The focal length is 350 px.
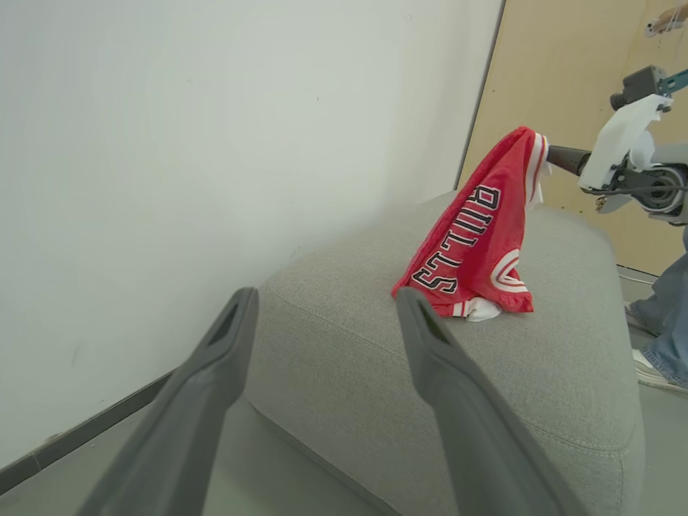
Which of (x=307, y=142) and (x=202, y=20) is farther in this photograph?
(x=307, y=142)

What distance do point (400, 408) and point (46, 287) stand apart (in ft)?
1.76

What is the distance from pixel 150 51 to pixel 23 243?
1.100 feet

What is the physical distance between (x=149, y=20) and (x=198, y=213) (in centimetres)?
31.7

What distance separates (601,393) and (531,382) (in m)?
0.08

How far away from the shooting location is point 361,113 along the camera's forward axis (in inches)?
41.40

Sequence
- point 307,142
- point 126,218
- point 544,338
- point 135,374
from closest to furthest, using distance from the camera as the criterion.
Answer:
point 544,338 < point 126,218 < point 135,374 < point 307,142

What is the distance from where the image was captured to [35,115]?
1.395 feet

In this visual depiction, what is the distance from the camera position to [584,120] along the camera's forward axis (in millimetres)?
1800

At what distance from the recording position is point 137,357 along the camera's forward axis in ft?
2.13

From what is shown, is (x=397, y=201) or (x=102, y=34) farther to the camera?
(x=397, y=201)

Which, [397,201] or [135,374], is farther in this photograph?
[397,201]

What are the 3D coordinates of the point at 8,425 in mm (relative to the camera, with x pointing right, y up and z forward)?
(-521, -259, 484)

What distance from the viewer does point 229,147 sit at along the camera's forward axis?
688 millimetres

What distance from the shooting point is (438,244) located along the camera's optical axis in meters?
0.44

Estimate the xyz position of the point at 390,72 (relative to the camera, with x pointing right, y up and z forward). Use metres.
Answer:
(0.149, 0.588, 1.120)

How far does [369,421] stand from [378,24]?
1025 millimetres

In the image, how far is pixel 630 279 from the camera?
174.8cm

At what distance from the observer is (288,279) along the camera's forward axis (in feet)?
1.81

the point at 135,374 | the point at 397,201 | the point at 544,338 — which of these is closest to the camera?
the point at 544,338

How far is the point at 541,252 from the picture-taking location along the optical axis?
2.442ft

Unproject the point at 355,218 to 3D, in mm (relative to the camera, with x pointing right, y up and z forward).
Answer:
(38, 133, 1214)

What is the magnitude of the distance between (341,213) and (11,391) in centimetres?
88.6
